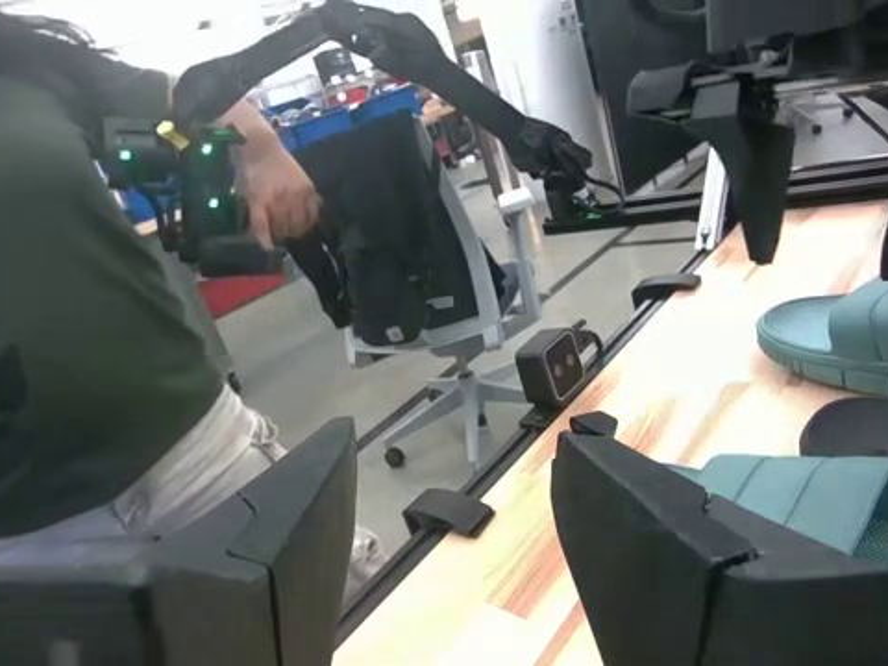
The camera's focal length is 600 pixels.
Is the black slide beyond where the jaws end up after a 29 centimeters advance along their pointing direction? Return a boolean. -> false
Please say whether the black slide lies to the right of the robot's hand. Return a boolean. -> true
